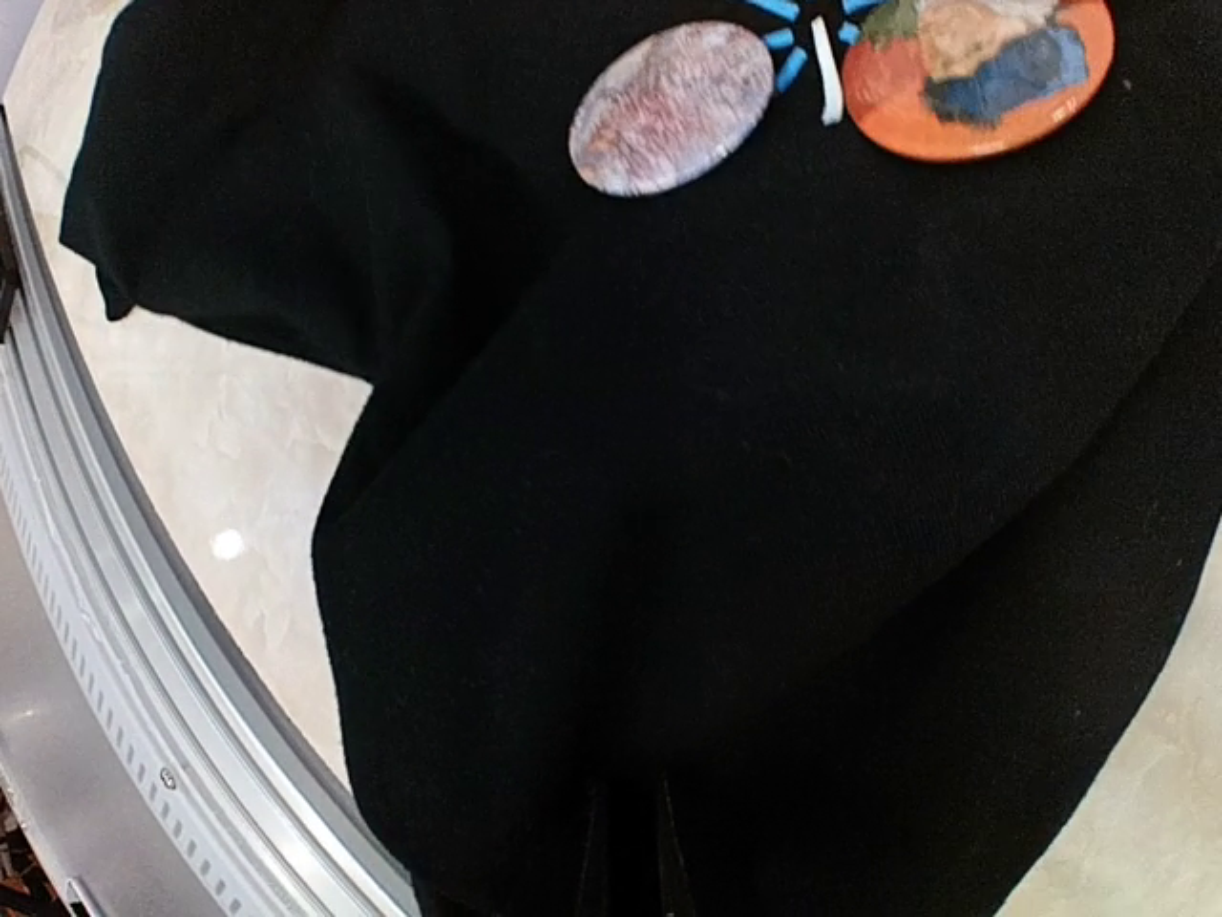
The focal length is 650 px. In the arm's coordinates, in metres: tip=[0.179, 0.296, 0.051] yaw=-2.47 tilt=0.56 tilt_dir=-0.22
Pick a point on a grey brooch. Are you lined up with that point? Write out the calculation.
Grey brooch: at (671, 107)
Where the gripper would land: (650, 759)
Offset right in the picture ≈ 0.005 m
Offset up in the picture ≈ 0.119 m
Picture right, in the arm's axes = (cos(yaw), sin(yaw)) = (cos(-2.47), sin(-2.47)) = (-0.783, -0.622)
Picture up, in the arm's axes = (-sin(yaw), cos(yaw)) = (0.622, -0.783)
Move = offset right · picture right + offset up · picture up = 0.005 · (-0.783, -0.622) + 0.119 · (0.622, -0.783) = (0.070, -0.096) m
Goal = tip + move = (0.179, 0.296) + (0.070, -0.096) = (0.249, 0.200) m
Length of the move = √(0.070² + (-0.096)²) = 0.119 m
Lined up (within 0.02 m)? 0.119 ≥ 0.02, so no
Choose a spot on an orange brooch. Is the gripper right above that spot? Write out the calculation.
Orange brooch: at (976, 79)
Where the gripper would land: (650, 759)
Offset right in the picture ≈ 0.058 m
Offset up in the picture ≈ 0.108 m
Picture right, in the arm's axes = (cos(yaw), sin(yaw)) = (cos(-2.47), sin(-2.47)) = (-0.783, -0.622)
Picture up, in the arm's axes = (-sin(yaw), cos(yaw)) = (0.622, -0.783)
Move = offset right · picture right + offset up · picture up = 0.058 · (-0.783, -0.622) + 0.108 · (0.622, -0.783) = (0.022, -0.121) m
Goal = tip + move = (0.179, 0.296) + (0.022, -0.121) = (0.201, 0.175) m
Length of the move = √(0.022² + (-0.121)²) = 0.123 m
Lined up (within 0.02 m)? 0.123 ≥ 0.02, so no
